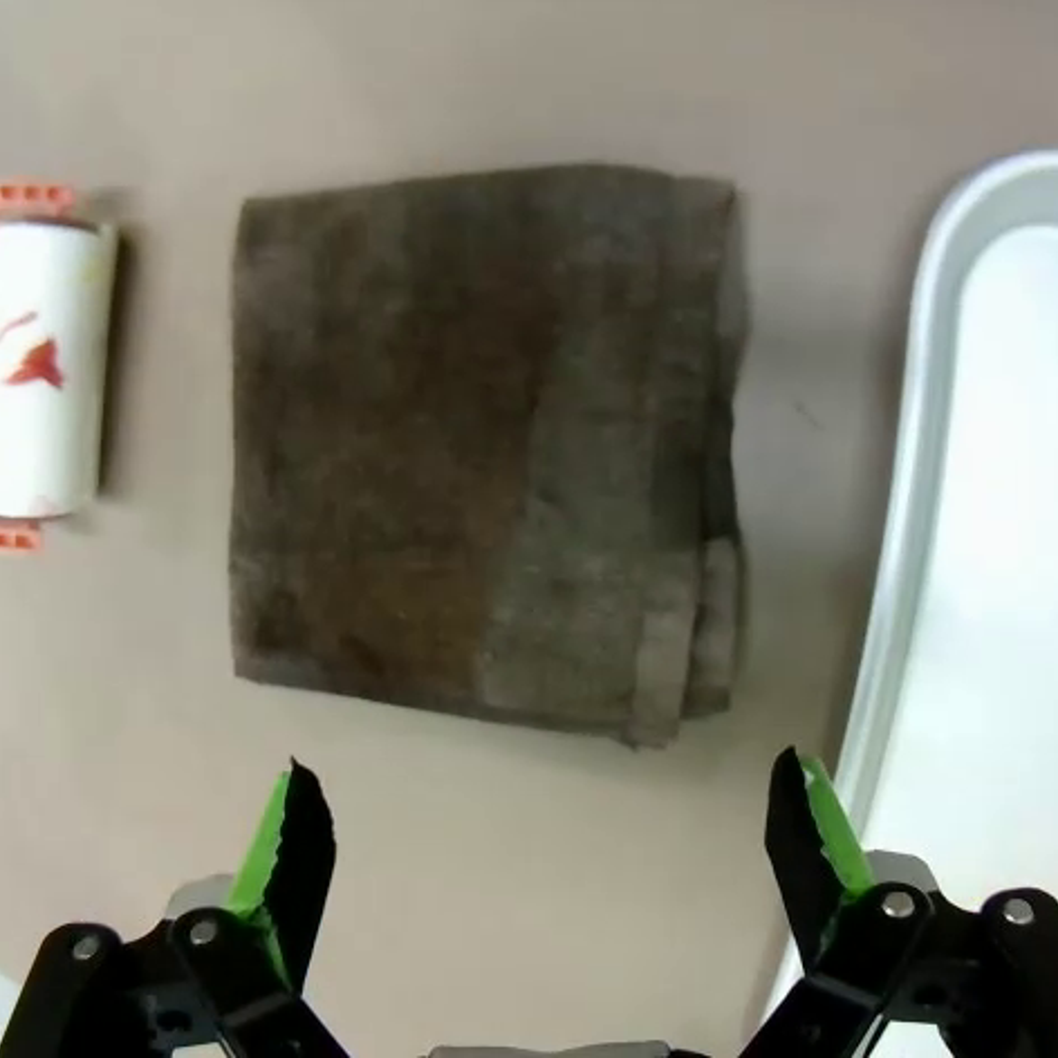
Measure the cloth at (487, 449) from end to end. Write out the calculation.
True span ~ 16.4 cm
Endpoints: (486, 717), (490, 172)
Span in pixels = sqrt((490 - 486)**2 + (717 - 172)**2) = 545 px
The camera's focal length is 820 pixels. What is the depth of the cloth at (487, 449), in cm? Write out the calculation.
Distance from the camera = focal length * true span / span in pixels = 820 * 16.4 / 545 = 24.7 cm
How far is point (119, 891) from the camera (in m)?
0.337
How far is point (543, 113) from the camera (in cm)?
22.7
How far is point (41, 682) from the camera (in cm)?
33.2
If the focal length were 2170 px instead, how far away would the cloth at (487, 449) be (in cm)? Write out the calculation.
Distance from the camera = focal length * true span / span in pixels = 2170 * 16.4 / 545 = 65.3 cm
